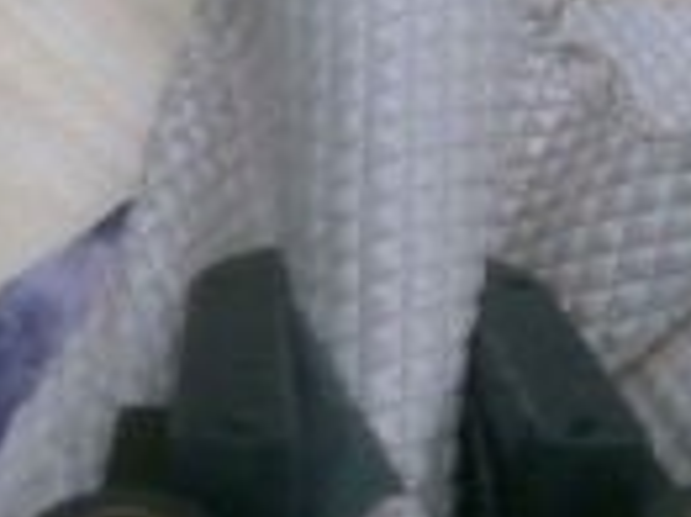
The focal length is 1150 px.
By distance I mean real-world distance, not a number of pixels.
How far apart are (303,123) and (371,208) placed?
0.010 m

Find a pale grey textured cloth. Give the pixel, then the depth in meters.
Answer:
[403, 134], 0.093 meters

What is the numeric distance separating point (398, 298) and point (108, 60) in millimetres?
64

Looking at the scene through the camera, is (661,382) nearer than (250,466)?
No

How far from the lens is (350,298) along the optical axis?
0.089 meters

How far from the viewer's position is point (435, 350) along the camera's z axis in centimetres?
8.8

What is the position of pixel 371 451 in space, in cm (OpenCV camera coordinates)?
(0.2, 1.4, 8.3)

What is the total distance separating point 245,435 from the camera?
2.83 inches

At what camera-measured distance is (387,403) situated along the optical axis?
85 mm

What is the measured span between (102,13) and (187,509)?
8.6 cm

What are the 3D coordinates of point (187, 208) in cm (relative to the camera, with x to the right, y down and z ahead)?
(-1.5, -0.5, 10.4)

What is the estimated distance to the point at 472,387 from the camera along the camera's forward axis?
0.285 ft

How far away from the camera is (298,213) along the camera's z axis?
0.311ft

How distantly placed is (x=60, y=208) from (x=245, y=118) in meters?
0.033

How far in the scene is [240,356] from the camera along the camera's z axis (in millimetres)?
81

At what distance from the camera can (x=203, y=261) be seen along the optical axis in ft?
0.333

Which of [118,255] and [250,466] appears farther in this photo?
[118,255]
